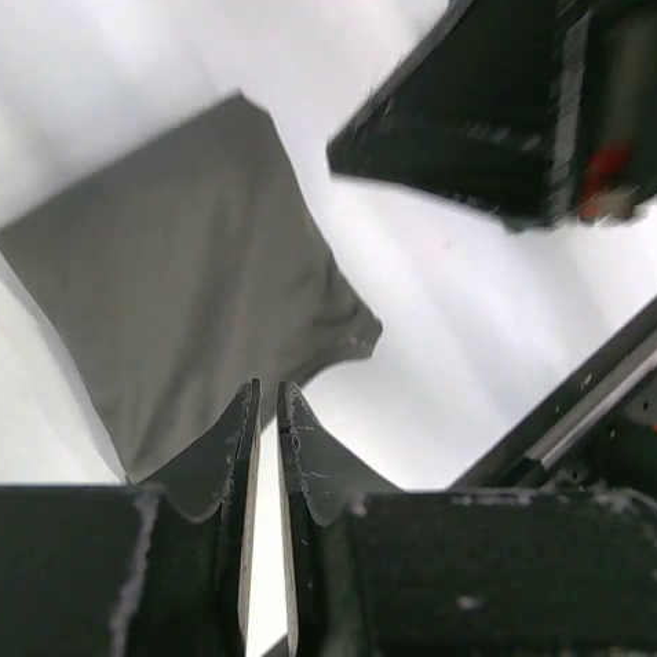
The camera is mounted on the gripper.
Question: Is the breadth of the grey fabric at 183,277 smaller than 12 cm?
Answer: no

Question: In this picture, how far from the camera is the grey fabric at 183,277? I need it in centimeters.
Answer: 32.7

